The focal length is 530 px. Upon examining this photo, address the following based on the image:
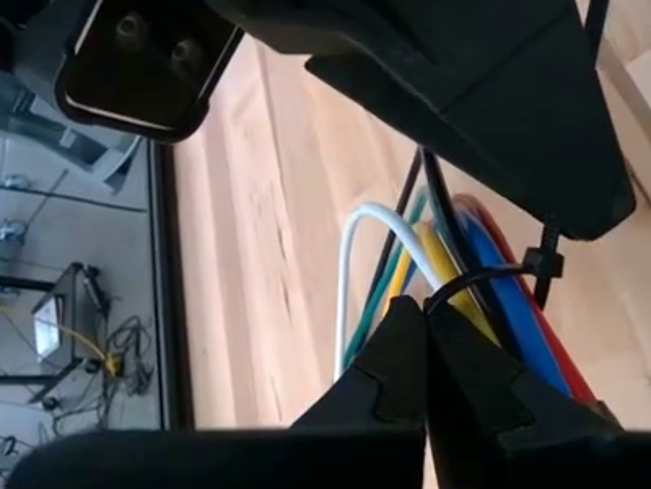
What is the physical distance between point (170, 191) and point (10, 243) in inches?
149.12

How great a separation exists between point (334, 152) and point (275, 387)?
0.155 metres

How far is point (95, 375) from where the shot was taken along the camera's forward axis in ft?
8.506

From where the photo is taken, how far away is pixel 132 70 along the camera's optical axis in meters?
0.138

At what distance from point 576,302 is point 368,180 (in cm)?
14.5

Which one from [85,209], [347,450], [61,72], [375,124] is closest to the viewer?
[347,450]

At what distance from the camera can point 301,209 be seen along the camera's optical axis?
0.356 meters

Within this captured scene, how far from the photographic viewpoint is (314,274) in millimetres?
334

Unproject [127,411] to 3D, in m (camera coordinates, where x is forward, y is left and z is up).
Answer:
(2.310, 0.823, -0.701)

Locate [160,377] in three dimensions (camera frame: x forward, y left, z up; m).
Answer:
(0.422, 0.126, -0.102)

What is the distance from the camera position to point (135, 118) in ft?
0.475

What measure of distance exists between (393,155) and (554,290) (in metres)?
0.126

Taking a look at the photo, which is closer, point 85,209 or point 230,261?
point 230,261

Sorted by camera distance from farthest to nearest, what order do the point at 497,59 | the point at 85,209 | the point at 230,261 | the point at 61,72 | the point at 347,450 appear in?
1. the point at 85,209
2. the point at 230,261
3. the point at 61,72
4. the point at 497,59
5. the point at 347,450

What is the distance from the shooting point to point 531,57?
0.351 feet

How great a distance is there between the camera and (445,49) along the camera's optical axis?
10.9 cm

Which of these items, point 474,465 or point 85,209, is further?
point 85,209

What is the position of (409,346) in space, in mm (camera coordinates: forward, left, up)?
(83, -13, -16)

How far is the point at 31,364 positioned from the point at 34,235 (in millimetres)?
1165

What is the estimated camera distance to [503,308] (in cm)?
10.6

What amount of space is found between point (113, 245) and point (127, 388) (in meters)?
0.767

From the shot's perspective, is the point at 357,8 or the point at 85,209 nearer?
the point at 357,8

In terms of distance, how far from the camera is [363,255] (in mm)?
305
